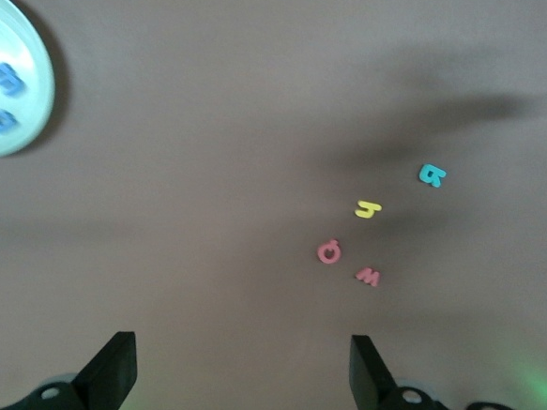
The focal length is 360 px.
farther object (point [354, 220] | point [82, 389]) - Point [354, 220].
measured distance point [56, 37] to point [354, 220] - 45.7 cm.
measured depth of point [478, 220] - 57.5 cm.
